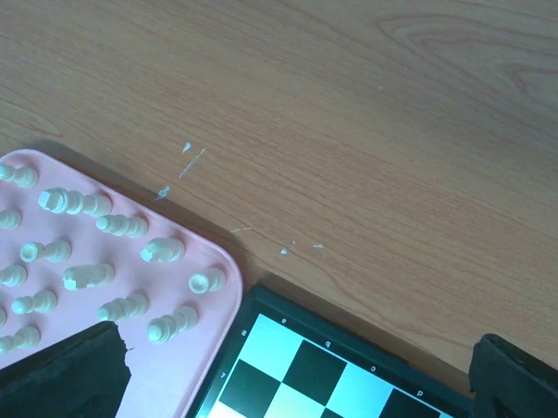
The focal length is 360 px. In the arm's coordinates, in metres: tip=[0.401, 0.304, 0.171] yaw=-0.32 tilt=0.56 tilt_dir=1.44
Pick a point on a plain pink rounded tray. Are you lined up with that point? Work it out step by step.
Plain pink rounded tray: at (169, 370)
Spot straight below the gripper: (329, 292)
Error right in the picture ≈ -0.113 m
Error up in the picture ≈ -0.057 m
Picture right, in the arm's axes = (cos(yaw), sin(yaw)) = (cos(-0.32), sin(-0.32)) = (0.949, -0.315)
Picture up, in the arm's axes = (-sin(yaw), cos(yaw)) = (0.315, 0.949)
Move = error right · picture right + error up · picture up = -0.113 · (0.949, -0.315) + (-0.057) · (0.315, 0.949) = (-0.125, -0.018) m
Target = tip + move = (0.401, 0.304) + (-0.125, -0.018) = (0.276, 0.286) m
Distance to move = √((-0.125)² + (-0.018)²) = 0.126 m
Lined up (within 0.02 m)? 0.126 ≥ 0.02, so no
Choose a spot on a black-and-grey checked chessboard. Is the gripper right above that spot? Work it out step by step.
Black-and-grey checked chessboard: at (291, 392)
Spot straight below the gripper: (329, 292)
Error right in the picture ≈ -0.024 m
Error up in the picture ≈ -0.063 m
Picture right, in the arm's axes = (cos(yaw), sin(yaw)) = (cos(-0.32), sin(-0.32)) = (0.949, -0.315)
Picture up, in the arm's axes = (-sin(yaw), cos(yaw)) = (0.315, 0.949)
Move = error right · picture right + error up · picture up = -0.024 · (0.949, -0.315) + (-0.063) · (0.315, 0.949) = (-0.043, -0.052) m
Target = tip + move = (0.401, 0.304) + (-0.043, -0.052) = (0.358, 0.252) m
Distance to move = √((-0.043)² + (-0.052)²) = 0.067 m
Lined up (within 0.02 m)? 0.067 ≥ 0.02, so no
